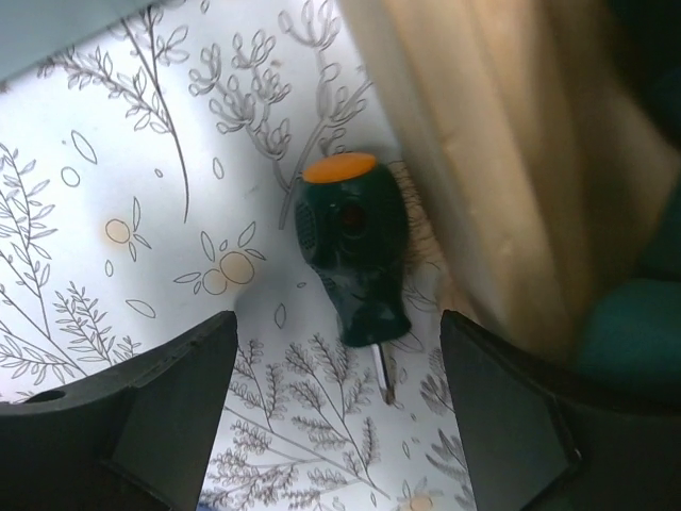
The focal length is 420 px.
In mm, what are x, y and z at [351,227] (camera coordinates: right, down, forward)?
(3, -9, 114)

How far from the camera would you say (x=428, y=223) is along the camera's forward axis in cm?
14.7

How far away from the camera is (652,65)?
0.396ft

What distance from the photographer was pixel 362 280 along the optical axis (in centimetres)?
12.1

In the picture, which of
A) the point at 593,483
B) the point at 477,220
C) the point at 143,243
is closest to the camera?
the point at 593,483

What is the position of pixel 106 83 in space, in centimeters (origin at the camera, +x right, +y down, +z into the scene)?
(-7.2, -5.4, 12.7)

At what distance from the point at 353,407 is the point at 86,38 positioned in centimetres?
15.8

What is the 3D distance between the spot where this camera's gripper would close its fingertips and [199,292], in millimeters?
51

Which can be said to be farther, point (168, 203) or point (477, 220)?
point (168, 203)

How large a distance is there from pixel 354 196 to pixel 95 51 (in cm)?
9.1

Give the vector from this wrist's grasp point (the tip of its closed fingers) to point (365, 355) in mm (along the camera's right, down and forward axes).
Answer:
(11, 18, 15)

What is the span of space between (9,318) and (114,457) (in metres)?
0.118

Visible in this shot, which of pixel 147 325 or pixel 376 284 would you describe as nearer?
pixel 376 284

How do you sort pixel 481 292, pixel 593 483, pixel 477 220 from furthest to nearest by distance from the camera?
pixel 481 292, pixel 477 220, pixel 593 483

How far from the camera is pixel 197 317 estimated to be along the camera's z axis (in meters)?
0.155

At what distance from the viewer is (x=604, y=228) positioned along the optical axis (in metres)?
0.142

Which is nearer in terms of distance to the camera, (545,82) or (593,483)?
(593,483)

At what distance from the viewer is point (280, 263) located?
15.0 cm

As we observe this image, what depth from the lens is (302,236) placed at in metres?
0.123

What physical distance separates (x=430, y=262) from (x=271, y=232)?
0.190ft

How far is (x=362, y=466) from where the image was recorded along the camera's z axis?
18.2 cm

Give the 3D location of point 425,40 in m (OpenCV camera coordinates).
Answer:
(0.016, -0.042, 0.080)

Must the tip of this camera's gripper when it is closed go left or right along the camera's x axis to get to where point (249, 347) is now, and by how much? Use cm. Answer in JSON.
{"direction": "left", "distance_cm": 3.4}

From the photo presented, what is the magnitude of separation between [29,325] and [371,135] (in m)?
0.141

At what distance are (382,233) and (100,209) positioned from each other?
9.6cm

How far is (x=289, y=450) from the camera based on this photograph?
0.177m

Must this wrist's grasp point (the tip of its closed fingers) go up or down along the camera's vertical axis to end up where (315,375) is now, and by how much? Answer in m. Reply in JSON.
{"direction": "down", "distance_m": 0.026}
